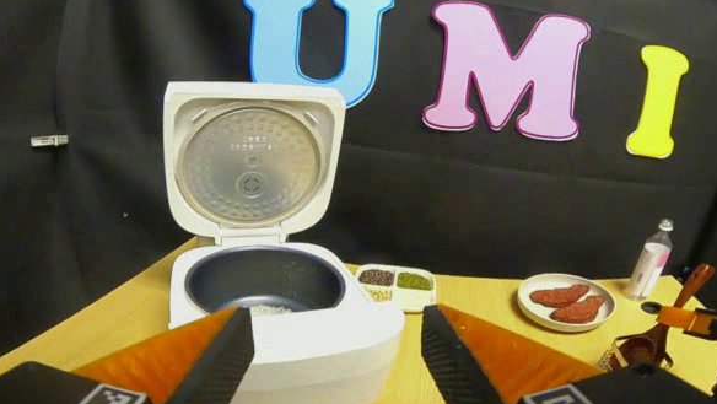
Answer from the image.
distance from camera to the bottle at 652,259?
[1] 64.2 cm
[2] 37.6 cm
Answer:
[1]
distance from camera to the plate at 565,301?
[1] 107.8 cm
[2] 44.4 cm
[3] 69.2 cm
Answer:
[3]
distance from camera to the divided dish at 397,281?
[1] 120.6 cm
[2] 79.2 cm
Answer:
[2]
distance from camera to the cooker at 289,351?
[1] 9.7 cm
[2] 31.9 cm
[3] 17.6 cm
[4] 57.9 cm
Answer:
[2]
distance from camera to the spot at pixel 102,253?
[1] 134.1 cm
[2] 92.9 cm
Answer:
[2]
